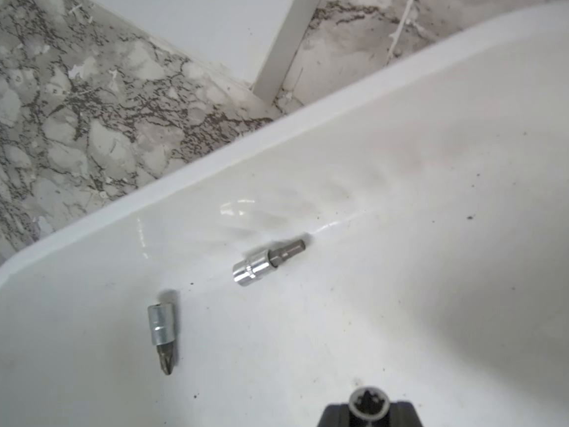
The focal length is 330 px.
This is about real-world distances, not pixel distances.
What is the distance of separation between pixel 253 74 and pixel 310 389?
130 millimetres

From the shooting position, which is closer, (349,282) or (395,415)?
(395,415)

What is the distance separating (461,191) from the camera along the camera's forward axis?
0.390ft

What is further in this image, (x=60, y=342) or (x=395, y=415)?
(x=60, y=342)

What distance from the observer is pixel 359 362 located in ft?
0.440

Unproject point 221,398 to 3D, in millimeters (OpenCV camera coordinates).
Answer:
(-29, 84, 168)

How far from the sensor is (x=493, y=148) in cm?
11.6

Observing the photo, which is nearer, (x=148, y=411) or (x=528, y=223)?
(x=528, y=223)

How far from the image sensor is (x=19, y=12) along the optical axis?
0.253 metres

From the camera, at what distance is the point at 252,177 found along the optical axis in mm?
102

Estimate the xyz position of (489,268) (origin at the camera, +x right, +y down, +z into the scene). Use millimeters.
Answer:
(77, 19, 112)

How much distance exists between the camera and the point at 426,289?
123 millimetres

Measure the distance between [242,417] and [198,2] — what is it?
0.180 metres

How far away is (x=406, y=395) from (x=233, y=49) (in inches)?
6.10

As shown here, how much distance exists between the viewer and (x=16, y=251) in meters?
0.246

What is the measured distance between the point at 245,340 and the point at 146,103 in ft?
0.421

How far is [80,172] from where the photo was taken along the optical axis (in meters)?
0.222

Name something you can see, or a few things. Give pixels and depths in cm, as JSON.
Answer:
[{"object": "storage box", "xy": [100, 250], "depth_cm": 13.2}]
